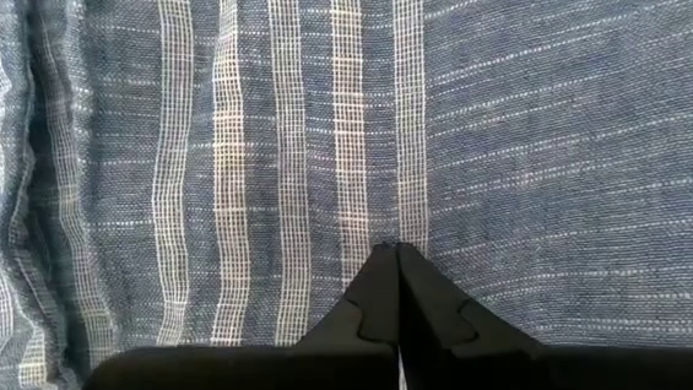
point (591,272) ↔ point (287,150) distance (cm):
8.5
point (591,272) distance from viewpoint (cm):
10.0
camera depth of point (390,167) (cm):
10.5
point (502,66) range from camera (cm):
9.9
